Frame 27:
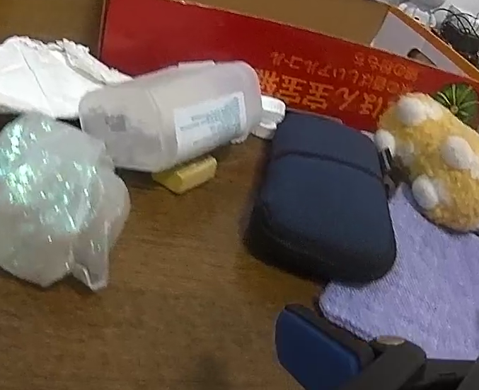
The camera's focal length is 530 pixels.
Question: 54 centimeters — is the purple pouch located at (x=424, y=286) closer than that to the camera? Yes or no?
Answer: Yes.

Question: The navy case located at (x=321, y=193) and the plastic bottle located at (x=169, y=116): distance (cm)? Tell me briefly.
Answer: Straight line: 8 centimeters.

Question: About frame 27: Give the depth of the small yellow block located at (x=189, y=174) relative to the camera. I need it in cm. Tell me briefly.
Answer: 27 centimeters from the camera.

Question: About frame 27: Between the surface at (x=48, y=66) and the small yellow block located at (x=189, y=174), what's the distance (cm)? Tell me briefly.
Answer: About 11 centimeters, straight-line.

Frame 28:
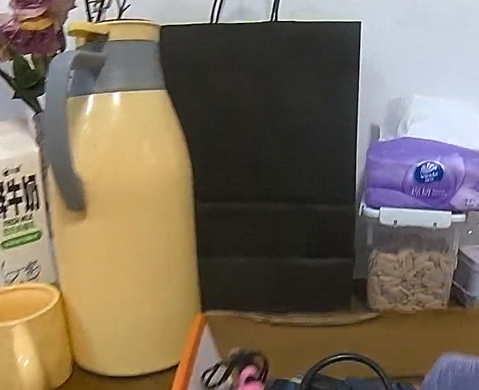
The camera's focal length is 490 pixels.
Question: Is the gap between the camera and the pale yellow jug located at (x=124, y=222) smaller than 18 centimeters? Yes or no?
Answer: No.

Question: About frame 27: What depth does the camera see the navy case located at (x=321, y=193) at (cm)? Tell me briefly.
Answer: 26 centimeters or so.

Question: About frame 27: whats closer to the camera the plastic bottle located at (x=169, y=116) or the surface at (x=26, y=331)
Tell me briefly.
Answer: The surface at (x=26, y=331) is closest.

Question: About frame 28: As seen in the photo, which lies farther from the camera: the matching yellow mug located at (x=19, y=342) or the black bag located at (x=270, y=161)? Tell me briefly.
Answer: That's the black bag.

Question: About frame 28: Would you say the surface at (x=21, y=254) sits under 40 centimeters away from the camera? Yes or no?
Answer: No.

